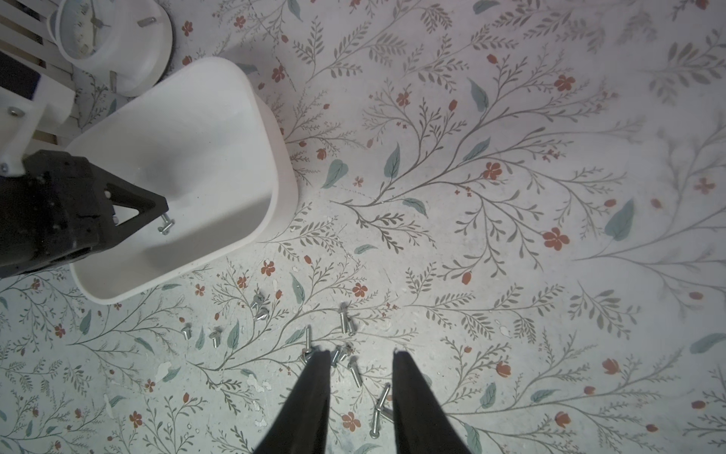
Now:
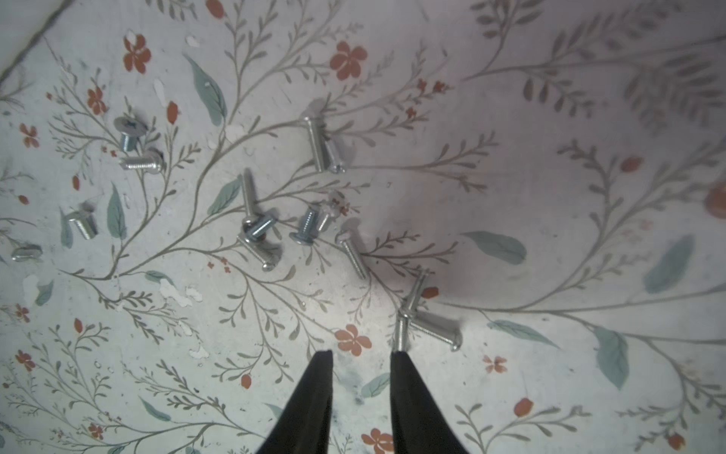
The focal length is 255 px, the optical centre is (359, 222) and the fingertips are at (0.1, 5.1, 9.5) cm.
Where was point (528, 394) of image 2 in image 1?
out of view
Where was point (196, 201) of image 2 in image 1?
[280, 336]
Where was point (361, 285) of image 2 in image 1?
[357, 390]
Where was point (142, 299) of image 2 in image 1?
[234, 385]
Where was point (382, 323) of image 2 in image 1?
[367, 412]
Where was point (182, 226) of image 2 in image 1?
[269, 347]
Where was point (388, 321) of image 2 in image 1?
[370, 411]
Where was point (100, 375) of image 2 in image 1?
[188, 434]
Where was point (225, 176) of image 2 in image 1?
[298, 326]
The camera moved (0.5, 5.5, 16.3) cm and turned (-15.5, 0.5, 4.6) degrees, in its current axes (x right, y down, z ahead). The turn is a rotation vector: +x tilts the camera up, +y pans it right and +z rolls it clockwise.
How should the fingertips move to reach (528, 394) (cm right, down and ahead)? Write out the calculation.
Match in image 1: out of view, so can't triangulate
Estimated depth ≈ 12.2 cm
Right of the camera ≈ 8.1 cm
Down from the camera ≈ 7.7 cm
Offset = (right, down, depth) - fingertips = (8.1, 7.7, 12.2) - (0.1, 5.1, 9.5) = (8.0, 2.6, 2.7) cm
Between the fingers? no
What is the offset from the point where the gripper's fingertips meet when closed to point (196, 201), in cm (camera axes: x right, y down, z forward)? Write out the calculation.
Match in image 1: (280, 336)
Lens distortion: small
Corrected for the turn = (280, 336) rotated by (15.5, -0.5, -4.6) degrees = (290, 266)
Shift in x = 290 - 196 = 94 px
Pixels from centre = 290 - 359 = -69 px
Depth = (focal length × move right - pixels from centre × move ahead) / shift = (255 × 0.5 - (-69) × 16.3) / 94 = (127.5 - (-1124.7)) / 94 = 1252.2 / 94 = 13.3 cm
Right of the camera = (x - centre x) × depth / focal length = (196 - 359) × 13.3 / 255 = -8.5 cm
Down from the camera = (y - centre y) × depth / focal length = (201 - 222) × 13.3 / 255 = -1.1 cm
Offset = (right, down, depth) - fingertips = (-8.5, -1.1, 13.3) - (0.1, 5.1, 9.5) = (-8.6, -6.2, 3.8) cm
Between the fingers? no
